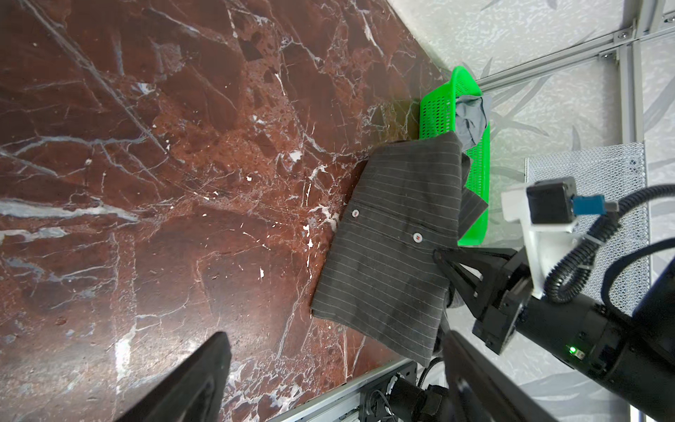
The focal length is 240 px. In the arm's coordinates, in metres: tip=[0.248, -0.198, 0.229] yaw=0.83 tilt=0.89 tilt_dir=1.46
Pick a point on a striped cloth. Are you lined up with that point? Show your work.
Striped cloth: at (383, 289)
Going straight down, the gripper lands at: (186, 265)
Gap right in the picture: about 0.212 m
Gap up in the picture: about -0.048 m
Picture right, in the arm's axes = (cos(yaw), sin(yaw)) = (cos(0.83), sin(0.83)) = (0.675, 0.738)
Picture up, in the arm's axes = (-sin(yaw), cos(yaw)) = (-0.738, 0.675)
Move = gap right * picture right + gap up * picture up = 0.212 * (0.675, 0.738) + (-0.048) * (-0.738, 0.675) = (0.179, 0.124) m
New position = tip + move = (0.248, -0.198) + (0.179, 0.124) = (0.427, -0.074) m
Distance to move = sqrt(0.179^2 + 0.124^2) = 0.218 m
Lined up (within 0.02 m)? 0.218 >= 0.02, so no
